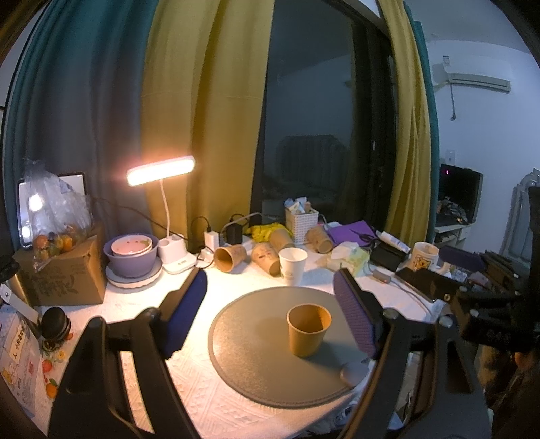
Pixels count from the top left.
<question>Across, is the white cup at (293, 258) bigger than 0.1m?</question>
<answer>no</answer>
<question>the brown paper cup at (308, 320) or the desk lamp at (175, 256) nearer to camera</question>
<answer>the brown paper cup</answer>
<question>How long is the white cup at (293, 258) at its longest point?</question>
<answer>0.099m</answer>
